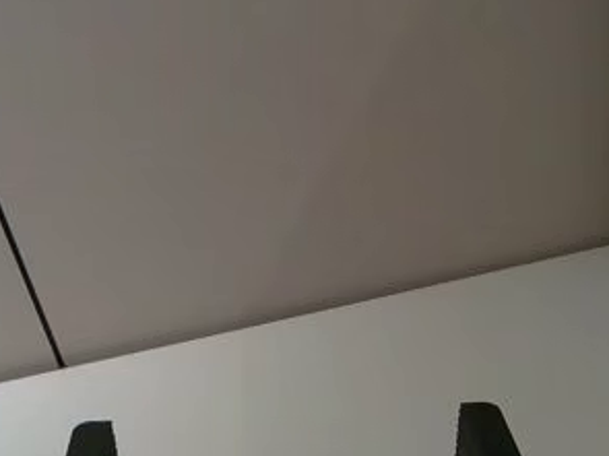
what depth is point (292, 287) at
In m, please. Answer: 0.579 meters
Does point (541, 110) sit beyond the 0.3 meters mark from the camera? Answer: Yes
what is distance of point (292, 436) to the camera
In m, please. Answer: 0.475 meters
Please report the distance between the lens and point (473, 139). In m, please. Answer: 0.542 meters
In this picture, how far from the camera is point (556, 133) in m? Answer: 0.547 meters
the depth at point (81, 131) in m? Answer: 0.508 meters
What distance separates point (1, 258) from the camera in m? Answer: 0.542 meters
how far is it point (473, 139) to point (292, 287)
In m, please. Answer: 0.161 meters
